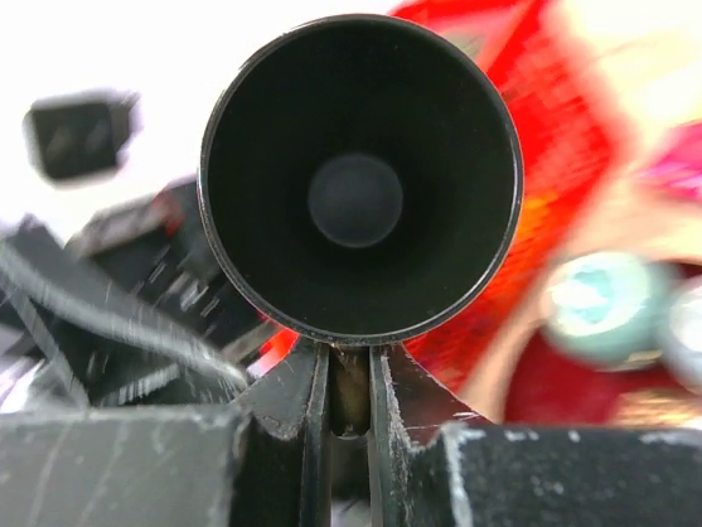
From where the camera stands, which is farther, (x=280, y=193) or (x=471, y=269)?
(x=280, y=193)

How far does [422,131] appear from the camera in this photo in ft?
0.44

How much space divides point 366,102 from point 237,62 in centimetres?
63.1

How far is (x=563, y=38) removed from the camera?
1.558 feet

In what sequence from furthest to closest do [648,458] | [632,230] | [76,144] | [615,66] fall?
[615,66]
[632,230]
[76,144]
[648,458]

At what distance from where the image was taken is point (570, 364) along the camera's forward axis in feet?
1.65

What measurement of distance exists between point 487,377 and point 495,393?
0.97 inches

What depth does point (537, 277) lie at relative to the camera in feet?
1.92

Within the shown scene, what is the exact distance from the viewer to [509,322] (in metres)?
0.59

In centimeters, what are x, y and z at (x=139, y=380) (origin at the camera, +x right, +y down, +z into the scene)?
(-8.1, 4.5, 18.9)

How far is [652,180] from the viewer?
481mm

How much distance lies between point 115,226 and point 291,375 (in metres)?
0.17

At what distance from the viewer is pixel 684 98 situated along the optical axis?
1.779ft

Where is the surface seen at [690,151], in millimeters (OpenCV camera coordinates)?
(324, -107, 466)

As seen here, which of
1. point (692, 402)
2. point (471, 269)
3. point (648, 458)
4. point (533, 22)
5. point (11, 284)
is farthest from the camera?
point (533, 22)

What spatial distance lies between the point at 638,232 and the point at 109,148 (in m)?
0.50

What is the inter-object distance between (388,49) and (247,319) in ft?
0.62

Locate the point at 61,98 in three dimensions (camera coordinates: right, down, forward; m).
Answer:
(-0.129, -0.073, 0.220)

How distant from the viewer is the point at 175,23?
0.65 metres

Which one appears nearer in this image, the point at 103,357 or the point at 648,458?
the point at 648,458

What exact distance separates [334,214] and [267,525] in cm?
12.1

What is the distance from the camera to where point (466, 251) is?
122 mm

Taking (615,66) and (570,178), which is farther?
(615,66)
